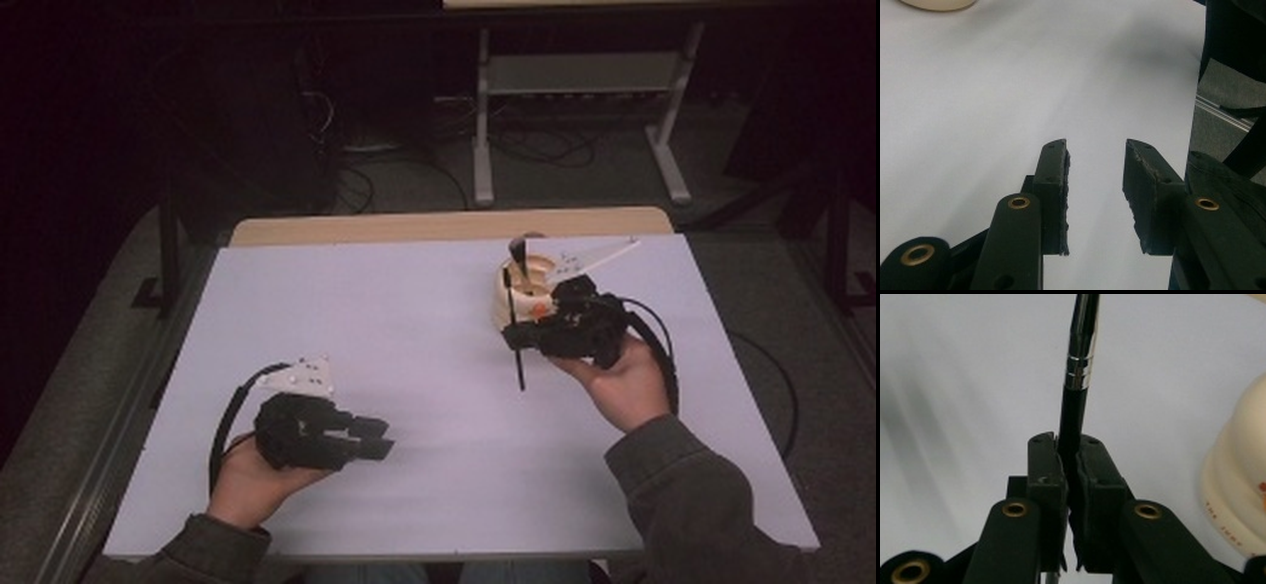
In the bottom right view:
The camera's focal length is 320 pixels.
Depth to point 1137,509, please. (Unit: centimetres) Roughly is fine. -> 7 cm
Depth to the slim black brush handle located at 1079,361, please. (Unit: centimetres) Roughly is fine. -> 8 cm
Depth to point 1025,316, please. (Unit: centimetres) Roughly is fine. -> 38 cm
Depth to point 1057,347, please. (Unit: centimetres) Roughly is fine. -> 34 cm
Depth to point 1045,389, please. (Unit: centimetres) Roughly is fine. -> 31 cm
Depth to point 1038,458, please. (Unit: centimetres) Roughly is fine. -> 9 cm
